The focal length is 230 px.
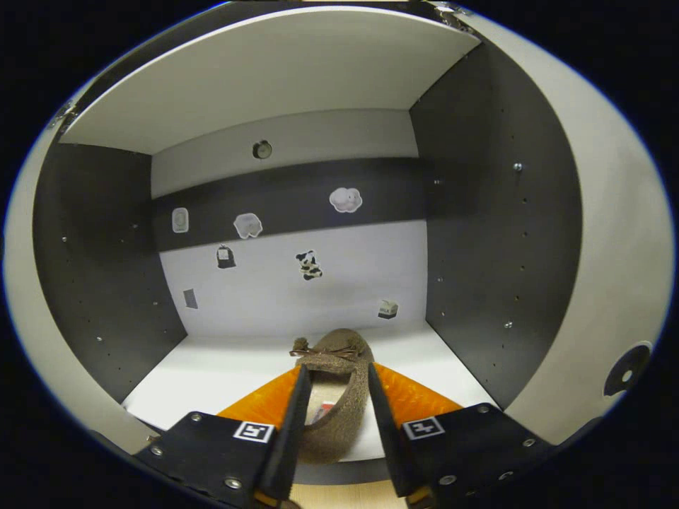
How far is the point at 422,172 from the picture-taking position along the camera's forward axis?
13.39 inches

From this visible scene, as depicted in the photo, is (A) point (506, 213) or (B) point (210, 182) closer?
(A) point (506, 213)

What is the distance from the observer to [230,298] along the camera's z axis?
0.39m

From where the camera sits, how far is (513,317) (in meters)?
0.16

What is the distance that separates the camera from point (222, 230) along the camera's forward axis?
0.36 m

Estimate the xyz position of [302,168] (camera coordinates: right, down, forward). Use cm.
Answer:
(-6.0, -16.1, 34.6)

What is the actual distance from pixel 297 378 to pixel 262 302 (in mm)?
300

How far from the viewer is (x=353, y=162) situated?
347mm

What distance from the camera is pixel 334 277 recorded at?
39.1 cm

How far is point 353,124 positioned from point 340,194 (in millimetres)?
149

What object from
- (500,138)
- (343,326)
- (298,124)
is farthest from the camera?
(343,326)

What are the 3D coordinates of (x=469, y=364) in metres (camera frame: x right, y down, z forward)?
(0.182, 0.171, 0.240)

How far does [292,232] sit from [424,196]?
0.772ft

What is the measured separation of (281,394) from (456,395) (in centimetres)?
24.3

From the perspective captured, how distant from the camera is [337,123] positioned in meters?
0.33

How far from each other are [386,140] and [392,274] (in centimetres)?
27.1

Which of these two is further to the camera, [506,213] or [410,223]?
[410,223]

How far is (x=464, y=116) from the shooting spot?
0.18 m

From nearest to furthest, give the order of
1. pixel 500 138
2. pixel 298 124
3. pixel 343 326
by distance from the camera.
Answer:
1. pixel 500 138
2. pixel 298 124
3. pixel 343 326

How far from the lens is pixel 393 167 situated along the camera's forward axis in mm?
351

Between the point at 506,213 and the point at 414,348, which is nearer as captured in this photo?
the point at 506,213

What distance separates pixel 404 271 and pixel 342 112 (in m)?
0.34

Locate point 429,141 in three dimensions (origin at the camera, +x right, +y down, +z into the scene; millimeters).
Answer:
(138, -197, 284)
